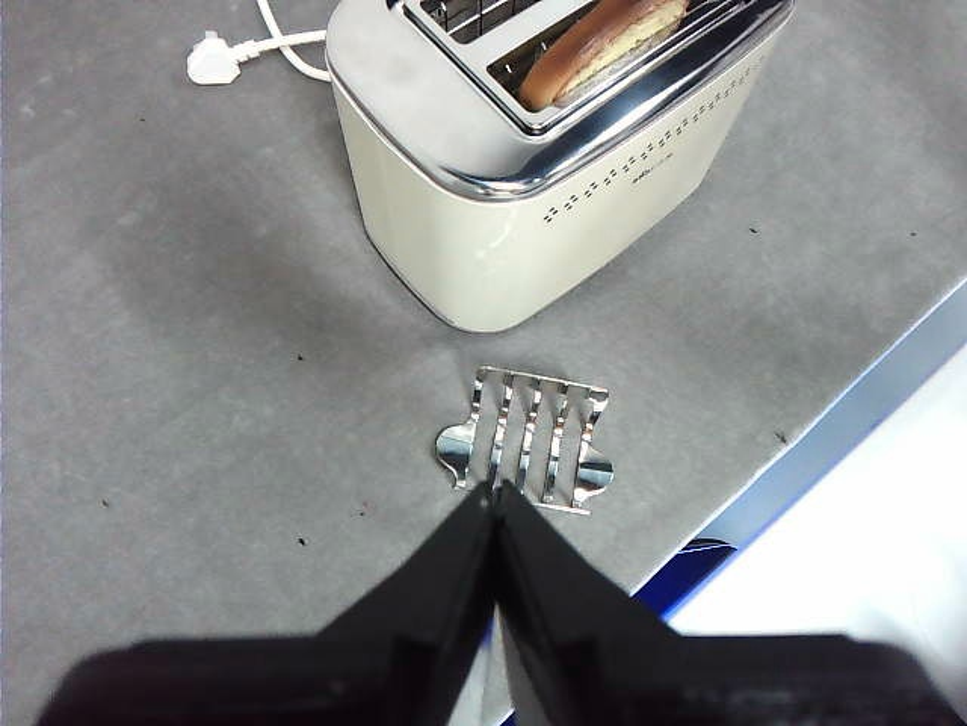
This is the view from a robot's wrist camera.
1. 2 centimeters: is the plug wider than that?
Yep.
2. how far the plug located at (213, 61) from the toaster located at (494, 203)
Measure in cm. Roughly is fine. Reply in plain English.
The straight-line distance between the plug located at (213, 61) and the toaster located at (494, 203) is 34 centimeters.
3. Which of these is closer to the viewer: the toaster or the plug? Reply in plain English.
In the comparison between the toaster and the plug, the closer to the camera is the toaster.
